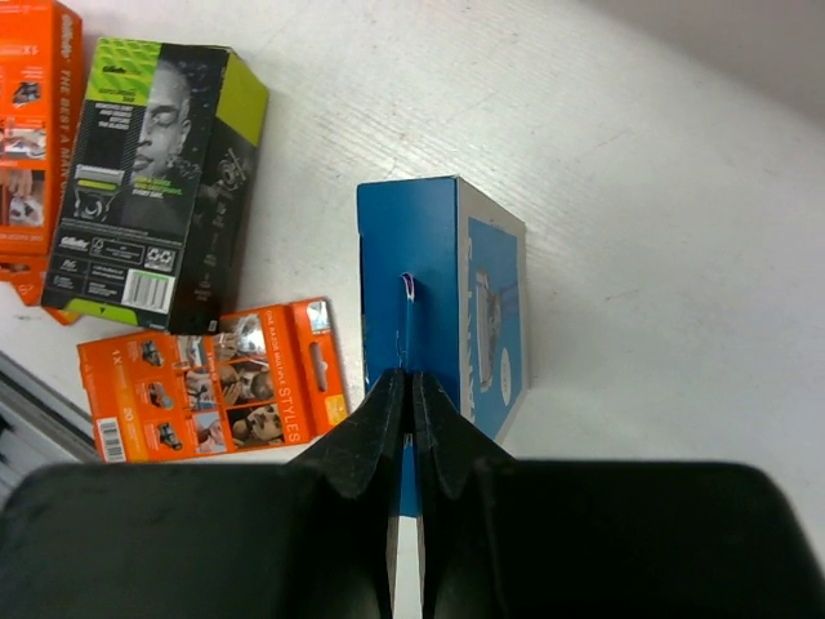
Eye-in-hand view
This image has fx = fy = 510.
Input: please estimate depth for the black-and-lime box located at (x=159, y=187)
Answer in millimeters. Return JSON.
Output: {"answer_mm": 311}
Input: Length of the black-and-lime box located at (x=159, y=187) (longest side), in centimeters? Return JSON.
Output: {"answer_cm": 17.7}
